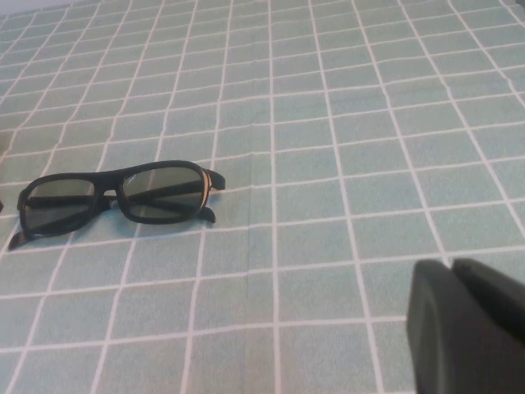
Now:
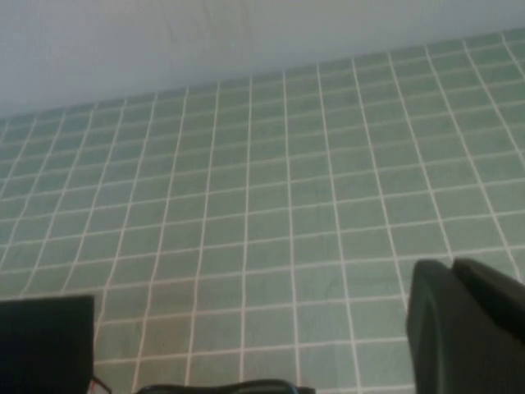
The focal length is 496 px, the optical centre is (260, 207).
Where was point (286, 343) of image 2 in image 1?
[204, 158]
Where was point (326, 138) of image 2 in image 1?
[268, 17]
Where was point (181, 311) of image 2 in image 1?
[92, 144]
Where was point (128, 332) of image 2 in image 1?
[30, 162]
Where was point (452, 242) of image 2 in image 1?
[387, 75]
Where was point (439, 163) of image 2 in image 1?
[380, 25]
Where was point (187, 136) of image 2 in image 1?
[124, 25]
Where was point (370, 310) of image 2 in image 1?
[296, 128]
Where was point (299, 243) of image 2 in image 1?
[228, 88]
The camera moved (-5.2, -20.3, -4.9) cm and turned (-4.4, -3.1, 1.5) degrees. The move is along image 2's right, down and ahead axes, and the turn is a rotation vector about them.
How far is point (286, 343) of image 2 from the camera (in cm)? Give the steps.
Same point in image 1: (204, 158)
Lens distortion: small
Without the rotation = (204, 158) rotated by (4.4, 3.1, -1.5) degrees = (229, 121)
Parallax in y = 121 - 343 = -222 px
Pixels from centre = 121 - 207 = -86 px
Depth = (focal length * move down - pixels from centre * move ahead) / parallax = (496 * (-20.3) - (-86) * (-4.9)) / (-222) = (-10068.8 - 421.4) / (-222) = -10490.2 / (-222) = 47.3 cm
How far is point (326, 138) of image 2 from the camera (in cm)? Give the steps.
Same point in image 1: (268, 17)
Lens distortion: small
Without the rotation = (268, 17) rotated by (4.4, 3.1, -1.5) degrees = (290, -29)
Parallax in y = -29 - 138 = -167 px
Pixels from centre = -29 - 207 = -236 px
Depth = (focal length * move down - pixels from centre * move ahead) / parallax = (496 * (-20.3) - (-236) * (-4.9)) / (-167) = (-10068.8 - 1156.4) / (-167) = -11225.2 / (-167) = 67.2 cm
